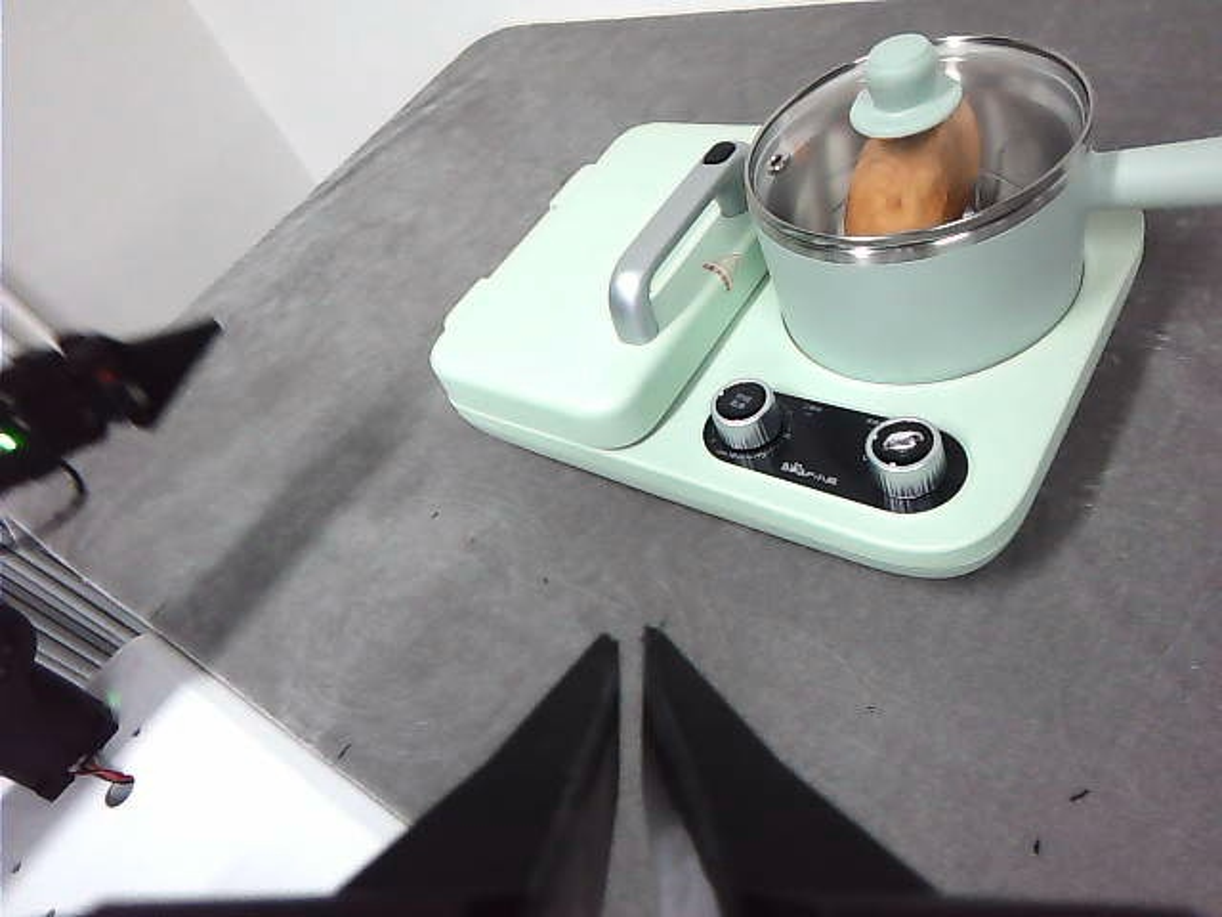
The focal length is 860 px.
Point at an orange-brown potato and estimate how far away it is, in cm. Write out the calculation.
Position in the image: (913, 182)
Opposite edges: (846, 207), (979, 151)
Apparent size = √((979 - 846)² + (207 - 151)²) = 144 px
True size ≈ 6.9 cm
Distance from the camera = focal length × true size / apparent size = 860 × 6.9 / 144 = 41.2 cm
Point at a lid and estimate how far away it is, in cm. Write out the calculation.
Position in the image: (1028, 96)
Opposite edges: (753, 149), (1079, 149)
Apparent size = 1079 - 753 = 326 px
True size ≈ 14.9 cm
Distance from the camera = focal length × true size / apparent size = 860 × 14.9 / 326 = 39.3 cm
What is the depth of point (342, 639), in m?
0.53
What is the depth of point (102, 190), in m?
1.38
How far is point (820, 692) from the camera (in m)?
0.40
